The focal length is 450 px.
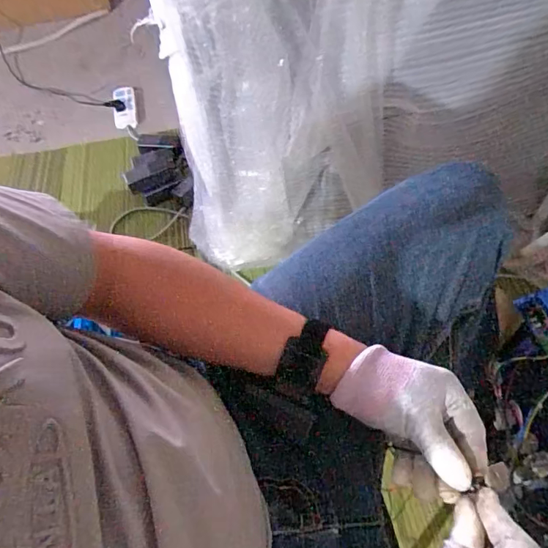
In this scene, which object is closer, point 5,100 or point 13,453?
point 13,453

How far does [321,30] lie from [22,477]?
0.735 metres

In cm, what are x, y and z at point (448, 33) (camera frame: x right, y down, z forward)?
(29.9, -41.1, 77.5)

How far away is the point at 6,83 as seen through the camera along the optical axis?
5.051 feet

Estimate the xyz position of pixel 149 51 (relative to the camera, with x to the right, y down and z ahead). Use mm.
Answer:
(-457, -818, 1667)

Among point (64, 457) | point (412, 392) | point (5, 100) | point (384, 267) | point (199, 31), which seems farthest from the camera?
point (5, 100)

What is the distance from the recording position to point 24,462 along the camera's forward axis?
0.713ft

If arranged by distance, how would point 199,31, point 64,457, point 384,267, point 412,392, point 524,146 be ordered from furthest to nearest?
point 524,146 → point 199,31 → point 384,267 → point 412,392 → point 64,457

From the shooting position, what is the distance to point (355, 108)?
846 mm

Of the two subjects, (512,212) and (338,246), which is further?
(512,212)

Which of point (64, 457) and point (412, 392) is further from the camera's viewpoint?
point (412, 392)

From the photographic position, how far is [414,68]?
80.1cm

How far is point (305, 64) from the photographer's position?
756 mm

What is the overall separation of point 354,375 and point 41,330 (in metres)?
0.227

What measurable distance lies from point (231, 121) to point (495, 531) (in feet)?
2.369

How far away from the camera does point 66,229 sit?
0.347m

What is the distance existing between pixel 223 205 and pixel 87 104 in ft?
2.675

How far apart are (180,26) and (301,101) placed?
0.231m

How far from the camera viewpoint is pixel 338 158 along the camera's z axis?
925mm

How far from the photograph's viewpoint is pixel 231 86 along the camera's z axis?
0.767 m

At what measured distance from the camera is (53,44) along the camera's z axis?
1.675m

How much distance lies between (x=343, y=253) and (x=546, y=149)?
2.671ft

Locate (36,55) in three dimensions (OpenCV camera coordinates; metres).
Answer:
(-0.877, -0.809, 1.678)
